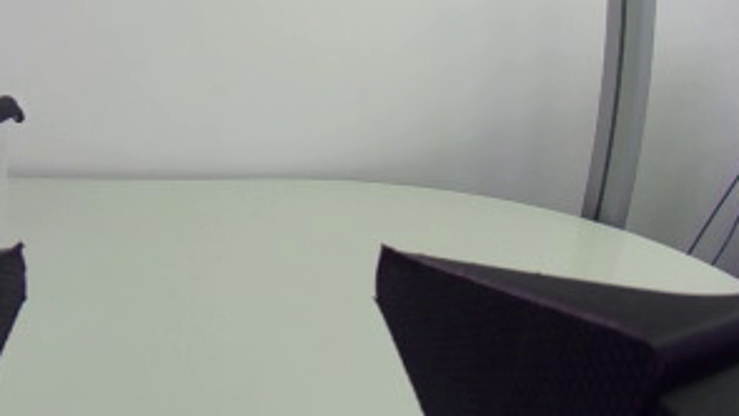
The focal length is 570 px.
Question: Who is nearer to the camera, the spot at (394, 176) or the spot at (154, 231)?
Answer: spot at (154, 231)

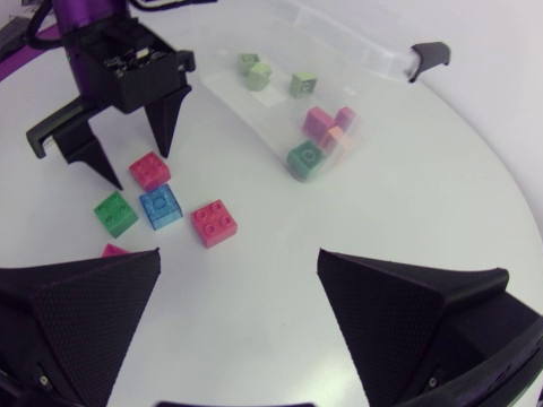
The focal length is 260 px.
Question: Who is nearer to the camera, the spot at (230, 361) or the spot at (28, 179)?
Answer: spot at (230, 361)

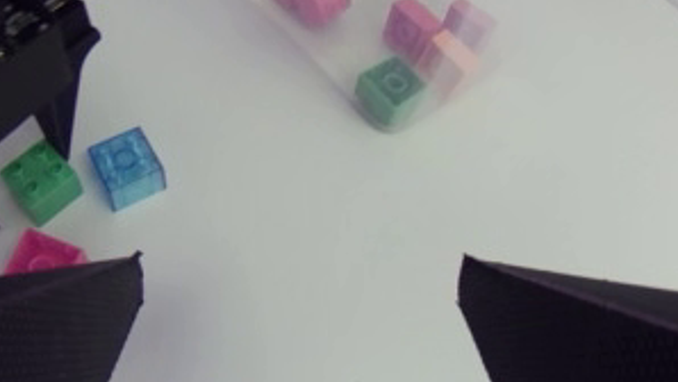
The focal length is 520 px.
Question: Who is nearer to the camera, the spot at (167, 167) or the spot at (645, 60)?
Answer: spot at (167, 167)

